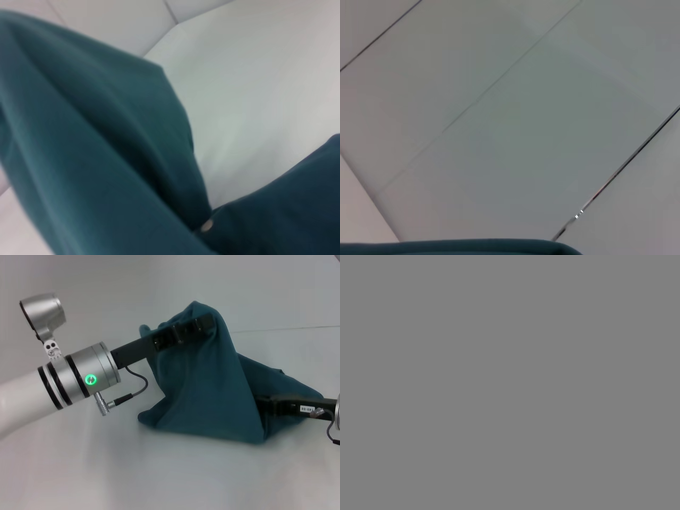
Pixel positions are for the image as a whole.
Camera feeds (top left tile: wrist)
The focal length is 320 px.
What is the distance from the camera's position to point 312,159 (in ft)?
1.077

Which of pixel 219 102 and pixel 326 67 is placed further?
pixel 219 102

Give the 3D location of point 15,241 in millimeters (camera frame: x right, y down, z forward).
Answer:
(-266, 191, 550)

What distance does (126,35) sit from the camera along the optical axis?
3.519ft

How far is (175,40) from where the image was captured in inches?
40.80

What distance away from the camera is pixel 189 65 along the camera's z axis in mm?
777

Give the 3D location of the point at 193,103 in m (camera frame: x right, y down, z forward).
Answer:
(0.038, -0.047, 0.595)

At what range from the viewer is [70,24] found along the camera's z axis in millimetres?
936

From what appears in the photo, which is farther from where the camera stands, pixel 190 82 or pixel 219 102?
pixel 190 82

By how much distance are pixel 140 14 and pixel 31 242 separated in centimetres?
83.7

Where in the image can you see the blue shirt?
(95, 148)

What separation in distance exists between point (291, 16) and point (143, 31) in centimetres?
57.9

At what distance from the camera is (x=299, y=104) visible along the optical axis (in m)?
0.418

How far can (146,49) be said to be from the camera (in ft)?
3.704

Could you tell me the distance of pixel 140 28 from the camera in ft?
3.652

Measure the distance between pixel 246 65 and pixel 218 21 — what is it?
399 millimetres

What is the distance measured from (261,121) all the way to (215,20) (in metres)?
0.616
